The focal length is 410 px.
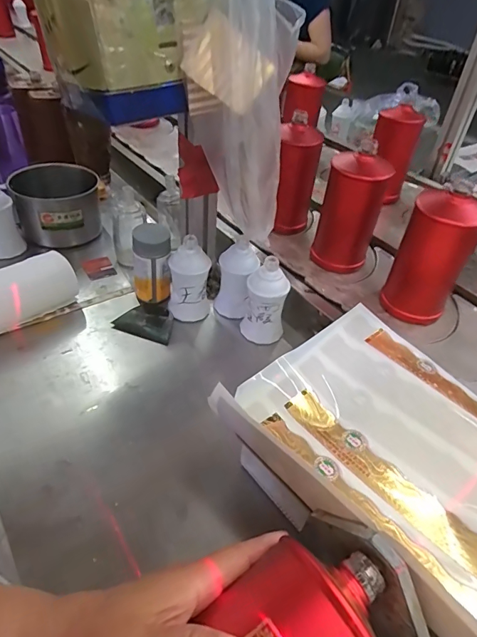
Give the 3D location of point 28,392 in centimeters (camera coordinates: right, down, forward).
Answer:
(-24.0, 8.4, 46.2)

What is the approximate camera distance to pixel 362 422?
1.354 ft

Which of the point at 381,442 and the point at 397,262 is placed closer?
the point at 381,442

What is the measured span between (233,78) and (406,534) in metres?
0.437

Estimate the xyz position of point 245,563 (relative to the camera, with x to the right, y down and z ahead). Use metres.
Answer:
(0.004, 0.153, 0.252)

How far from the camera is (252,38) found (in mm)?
372

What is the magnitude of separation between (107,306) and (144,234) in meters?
0.124

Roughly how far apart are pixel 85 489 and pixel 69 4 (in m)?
0.455

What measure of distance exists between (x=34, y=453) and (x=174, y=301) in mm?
252

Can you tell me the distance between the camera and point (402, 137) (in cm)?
76.6

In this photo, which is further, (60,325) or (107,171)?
(107,171)

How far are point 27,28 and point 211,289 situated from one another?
1897 millimetres

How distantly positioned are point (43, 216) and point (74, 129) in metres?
0.244

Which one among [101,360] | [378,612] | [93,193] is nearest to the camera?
[378,612]

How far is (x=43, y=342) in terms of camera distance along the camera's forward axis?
532mm

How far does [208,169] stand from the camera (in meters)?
0.513

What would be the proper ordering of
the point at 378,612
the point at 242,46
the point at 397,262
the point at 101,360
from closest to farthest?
the point at 378,612 < the point at 242,46 < the point at 101,360 < the point at 397,262

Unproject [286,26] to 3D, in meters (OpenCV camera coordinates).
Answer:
(0.046, -0.280, 0.389)

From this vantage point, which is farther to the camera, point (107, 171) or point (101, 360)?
point (107, 171)

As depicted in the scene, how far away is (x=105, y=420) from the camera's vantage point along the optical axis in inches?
17.63

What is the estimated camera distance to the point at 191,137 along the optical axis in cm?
50.6

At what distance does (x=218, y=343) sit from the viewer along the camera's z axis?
0.566 m

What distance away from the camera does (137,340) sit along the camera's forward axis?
54.6cm
